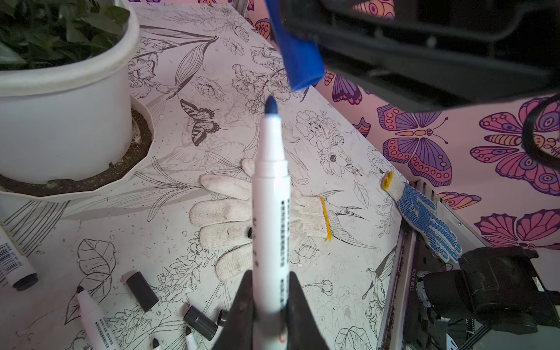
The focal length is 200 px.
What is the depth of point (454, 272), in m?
0.309
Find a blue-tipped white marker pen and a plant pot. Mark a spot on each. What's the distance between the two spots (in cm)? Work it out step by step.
Blue-tipped white marker pen: pixel (271, 179), depth: about 6.5 cm
Plant pot: pixel (65, 106), depth: about 14.2 cm
Offset in the image plane: about 15.5 cm
Depth offset = 14.2 - 6.5 = 7.7 cm
Straight-line distance = sqrt(offset in the image plane^2 + depth offset^2) = sqrt(15.5^2 + 7.7^2) = 17.3 cm
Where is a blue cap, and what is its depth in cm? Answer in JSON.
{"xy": [304, 66], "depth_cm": 7.1}
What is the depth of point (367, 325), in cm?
28.2
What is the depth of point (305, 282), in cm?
27.3
